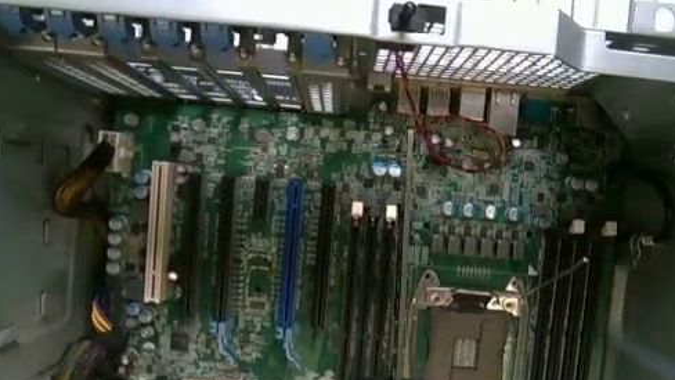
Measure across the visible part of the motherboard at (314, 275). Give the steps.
Physical span ≈ 30.6 cm
Edge pixels: (106, 280), (589, 270)
Span in the image = √((589 - 106)² + (280 - 270)²) = 483 px
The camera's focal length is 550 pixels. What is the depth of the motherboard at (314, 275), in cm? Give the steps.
Distance from the camera = focal length · physical span / span in the image = 550 · 30.6 / 483 = 34.8 cm
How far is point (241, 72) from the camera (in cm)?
24.5
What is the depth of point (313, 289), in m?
0.343
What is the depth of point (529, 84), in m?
0.298
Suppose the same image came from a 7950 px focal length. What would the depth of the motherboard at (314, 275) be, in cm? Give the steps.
Distance from the camera = focal length · physical span / span in the image = 7950 · 30.6 / 483 = 503.7 cm
